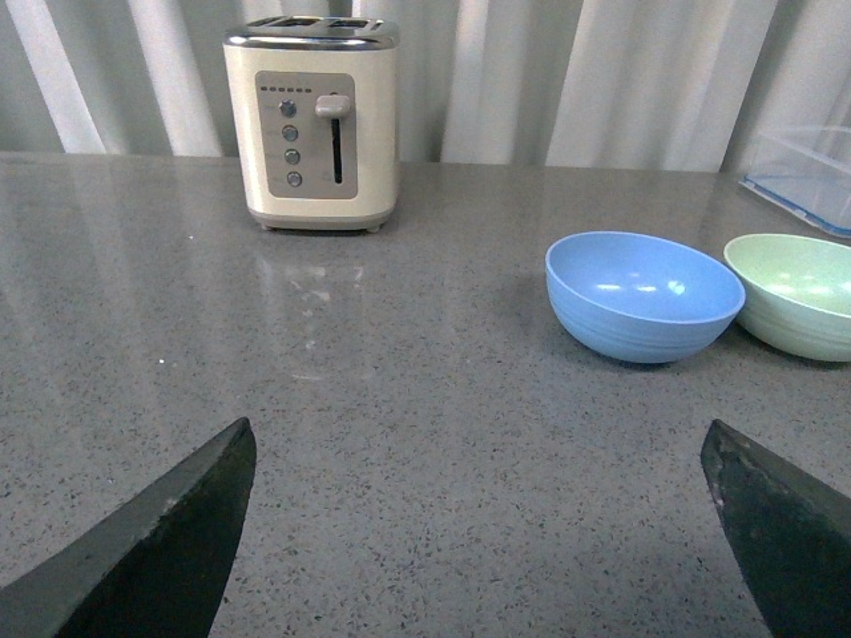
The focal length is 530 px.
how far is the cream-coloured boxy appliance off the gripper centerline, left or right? left by 10.5 cm
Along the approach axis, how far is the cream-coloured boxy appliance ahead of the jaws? 41.7 cm
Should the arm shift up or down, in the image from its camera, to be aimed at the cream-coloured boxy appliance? up
